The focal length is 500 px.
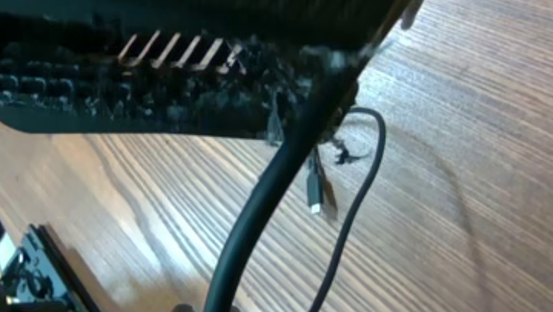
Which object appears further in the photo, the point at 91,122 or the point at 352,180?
the point at 352,180

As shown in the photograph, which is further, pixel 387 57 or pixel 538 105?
pixel 387 57

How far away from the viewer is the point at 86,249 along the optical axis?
52.3 cm

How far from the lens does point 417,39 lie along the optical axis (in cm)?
36.6

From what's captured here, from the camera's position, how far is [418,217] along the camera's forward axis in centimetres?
34.4

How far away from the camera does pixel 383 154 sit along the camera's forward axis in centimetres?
36.5

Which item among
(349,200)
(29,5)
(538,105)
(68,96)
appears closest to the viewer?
(29,5)

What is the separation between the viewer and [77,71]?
0.10 metres

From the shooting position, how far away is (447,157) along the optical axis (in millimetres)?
342

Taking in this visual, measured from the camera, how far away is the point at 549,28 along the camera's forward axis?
324 millimetres

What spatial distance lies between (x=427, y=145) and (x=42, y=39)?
0.29m

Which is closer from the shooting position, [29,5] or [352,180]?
[29,5]

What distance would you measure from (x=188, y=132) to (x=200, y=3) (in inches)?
1.75

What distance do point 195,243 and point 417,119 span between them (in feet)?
0.71

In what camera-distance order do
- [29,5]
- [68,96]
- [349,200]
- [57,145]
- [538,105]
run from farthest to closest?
[57,145]
[349,200]
[538,105]
[68,96]
[29,5]

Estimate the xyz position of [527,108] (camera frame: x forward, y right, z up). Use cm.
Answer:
(32.2, 15.0, 2.9)

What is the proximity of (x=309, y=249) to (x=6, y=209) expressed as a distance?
1.498 feet

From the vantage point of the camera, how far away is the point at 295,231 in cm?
39.2

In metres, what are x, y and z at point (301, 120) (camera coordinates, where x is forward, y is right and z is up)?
(0.086, 0.004, 0.006)

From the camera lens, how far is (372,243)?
1.174 ft

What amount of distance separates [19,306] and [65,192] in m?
0.16

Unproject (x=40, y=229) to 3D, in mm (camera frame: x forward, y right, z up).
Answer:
(570, -284, -89)

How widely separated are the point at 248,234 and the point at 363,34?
0.04 meters
